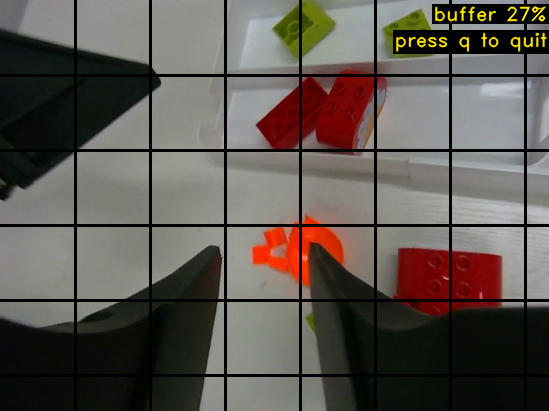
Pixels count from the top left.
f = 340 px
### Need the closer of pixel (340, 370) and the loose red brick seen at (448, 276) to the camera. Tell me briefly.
Looks like pixel (340, 370).

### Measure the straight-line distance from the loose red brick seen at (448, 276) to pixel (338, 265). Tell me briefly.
Just about 125mm.

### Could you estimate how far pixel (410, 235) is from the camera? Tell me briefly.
255mm.

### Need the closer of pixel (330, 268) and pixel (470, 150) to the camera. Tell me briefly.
The nearer one is pixel (330, 268).

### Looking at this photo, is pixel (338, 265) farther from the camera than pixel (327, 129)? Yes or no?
no

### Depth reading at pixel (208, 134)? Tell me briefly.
319mm.

